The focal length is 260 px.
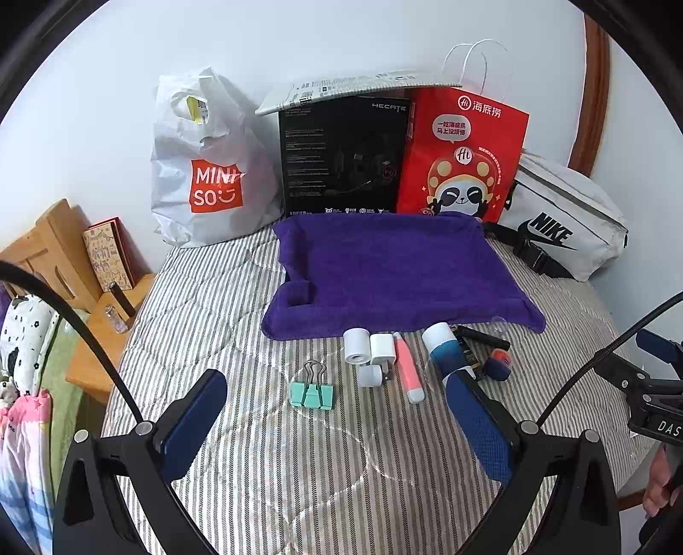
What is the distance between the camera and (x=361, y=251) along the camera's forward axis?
0.41 m

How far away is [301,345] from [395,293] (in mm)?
145

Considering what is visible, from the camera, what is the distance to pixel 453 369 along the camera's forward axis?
0.24 m

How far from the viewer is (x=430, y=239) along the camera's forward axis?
0.44 m

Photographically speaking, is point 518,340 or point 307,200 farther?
point 307,200

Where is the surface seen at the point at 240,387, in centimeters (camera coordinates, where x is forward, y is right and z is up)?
(26.0, -10.6, -10.0)

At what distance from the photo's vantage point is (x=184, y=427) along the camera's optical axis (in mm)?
69

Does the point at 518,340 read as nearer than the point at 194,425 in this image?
No

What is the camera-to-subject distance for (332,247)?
414mm

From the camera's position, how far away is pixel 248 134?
314 mm

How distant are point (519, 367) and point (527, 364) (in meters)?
0.02

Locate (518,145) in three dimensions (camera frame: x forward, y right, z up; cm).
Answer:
(34.3, 34.0, 28.3)

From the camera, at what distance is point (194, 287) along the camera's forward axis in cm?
36.1

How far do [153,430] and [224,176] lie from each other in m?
0.36

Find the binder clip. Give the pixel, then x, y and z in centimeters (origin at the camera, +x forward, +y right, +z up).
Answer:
(312, 393), at (24.7, -2.5, -9.7)

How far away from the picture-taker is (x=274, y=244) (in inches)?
16.91

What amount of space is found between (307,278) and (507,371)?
0.949 feet

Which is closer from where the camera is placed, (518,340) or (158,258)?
(518,340)
